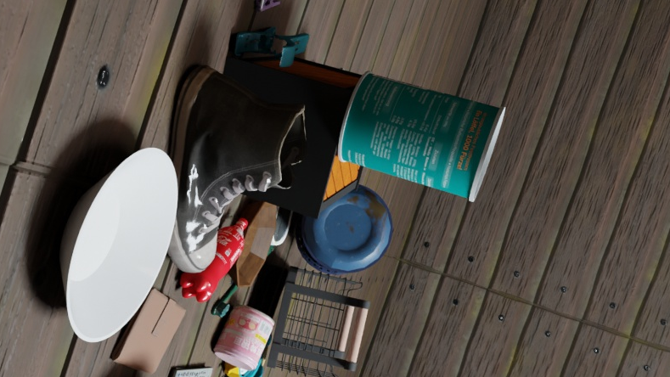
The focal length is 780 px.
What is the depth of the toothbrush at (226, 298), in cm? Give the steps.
Opposite edges: (271, 246), (219, 317)
Physical size across the line of sight ≈ 12.8 cm
Apparent size = √((271 - 219)² + (317 - 246)²) = 88 px
Depth = focal length × physical size / apparent size = 780 × 12.8 / 88 = 113.5 cm
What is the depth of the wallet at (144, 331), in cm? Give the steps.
Opposite edges: (167, 296), (130, 367)
Physical size across the line of sight ≈ 8.9 cm
Apparent size = √((167 - 130)² + (367 - 296)²) = 80 px
Depth = focal length × physical size / apparent size = 780 × 8.9 / 80 = 86.8 cm
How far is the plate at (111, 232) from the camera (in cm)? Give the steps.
Opposite edges: (152, 147), (86, 342)
Physical size across the line of sight ≈ 17.7 cm
Apparent size = √((152 - 86)² + (342 - 147)²) = 206 px
Depth = focal length × physical size / apparent size = 780 × 17.7 / 206 = 67.0 cm
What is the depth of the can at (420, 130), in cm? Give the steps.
Opposite edges: (346, 110), (491, 156)
Physical size across the line of sight ≈ 15.9 cm
Apparent size = √((491 - 346)² + (156 - 110)²) = 152 px
Depth = focal length × physical size / apparent size = 780 × 15.9 / 152 = 81.6 cm
